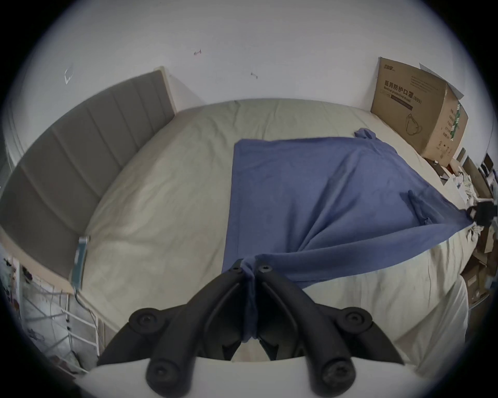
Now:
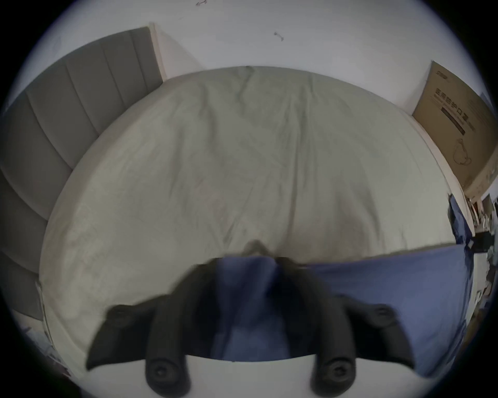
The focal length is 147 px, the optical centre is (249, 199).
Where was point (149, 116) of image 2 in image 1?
[184, 137]
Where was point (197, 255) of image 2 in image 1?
[227, 173]
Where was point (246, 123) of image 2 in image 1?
[239, 137]
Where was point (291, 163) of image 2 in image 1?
[257, 148]
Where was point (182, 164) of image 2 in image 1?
[216, 153]
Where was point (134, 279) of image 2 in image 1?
[202, 185]
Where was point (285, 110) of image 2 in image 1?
[256, 129]
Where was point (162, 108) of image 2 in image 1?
[190, 133]
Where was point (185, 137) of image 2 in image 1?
[213, 145]
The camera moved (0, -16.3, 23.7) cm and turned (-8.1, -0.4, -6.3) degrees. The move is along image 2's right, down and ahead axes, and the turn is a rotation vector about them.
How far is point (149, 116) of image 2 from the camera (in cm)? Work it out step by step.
Same point in image 1: (184, 137)
Lens distortion: too large to triangulate
Estimated depth ~ 25.1 cm
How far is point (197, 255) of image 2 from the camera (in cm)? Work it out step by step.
Same point in image 1: (227, 173)
Lens distortion: small
With the camera's turn undone = (227, 173) rotated by (8.1, 0.4, 6.3) degrees = (232, 149)
Parallax in y = 149 - 255 = -106 px
Pixels from centre = 149 - 199 = -50 px
Depth = (focal length * move down - pixels from centre * move ahead) / parallax = (147 * (-16.3) - (-50) * 23.7) / (-106) = (-2396.1 - (-1185)) / (-106) = -1211.1 / (-106) = 11.4 cm
